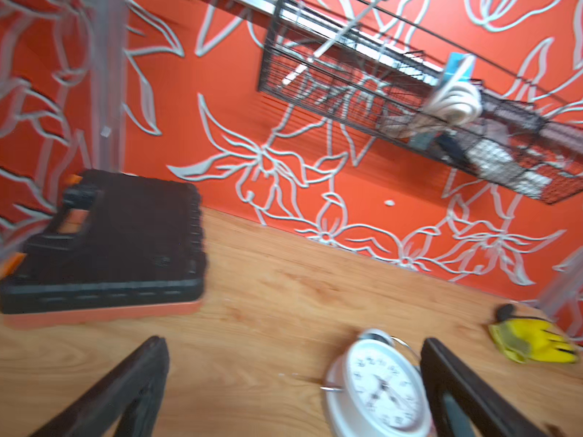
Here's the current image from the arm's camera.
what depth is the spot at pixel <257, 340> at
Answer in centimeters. 33.4 centimeters
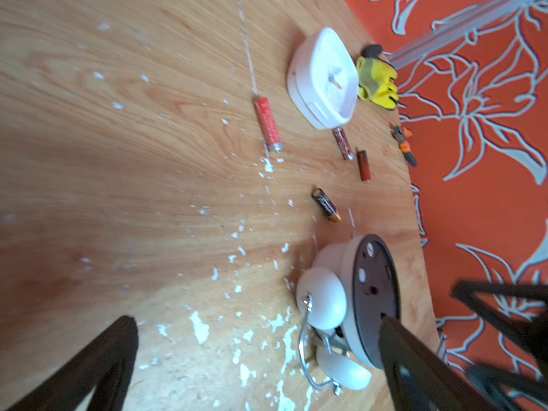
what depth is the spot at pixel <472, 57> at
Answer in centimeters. 60.5 centimeters
